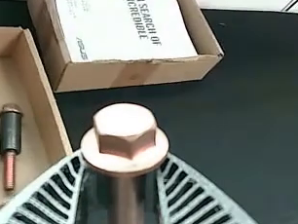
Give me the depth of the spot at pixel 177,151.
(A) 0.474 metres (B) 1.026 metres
A
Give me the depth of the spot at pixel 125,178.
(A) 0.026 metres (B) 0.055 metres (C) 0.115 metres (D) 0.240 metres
C
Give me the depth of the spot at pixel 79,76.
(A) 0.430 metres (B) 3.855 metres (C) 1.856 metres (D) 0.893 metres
A
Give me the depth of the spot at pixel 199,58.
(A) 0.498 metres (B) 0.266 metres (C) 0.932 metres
A
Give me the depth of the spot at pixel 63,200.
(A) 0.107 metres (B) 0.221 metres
A
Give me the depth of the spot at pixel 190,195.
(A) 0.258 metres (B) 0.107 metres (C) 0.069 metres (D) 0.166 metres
B
